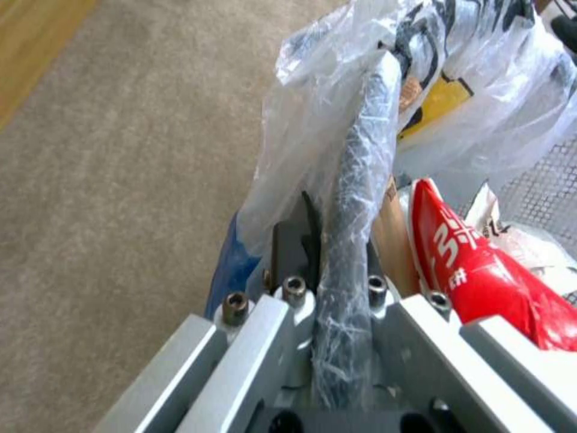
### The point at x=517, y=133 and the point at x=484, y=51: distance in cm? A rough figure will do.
roughly 6 centimetres

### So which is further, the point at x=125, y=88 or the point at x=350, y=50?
That would be the point at x=125, y=88.

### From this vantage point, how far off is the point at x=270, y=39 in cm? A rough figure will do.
The camera is 65 centimetres from the point at x=270, y=39.

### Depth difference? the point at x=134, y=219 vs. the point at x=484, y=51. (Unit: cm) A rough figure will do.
by 28 centimetres

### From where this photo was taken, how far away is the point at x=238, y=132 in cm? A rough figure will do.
Close to 53 centimetres.

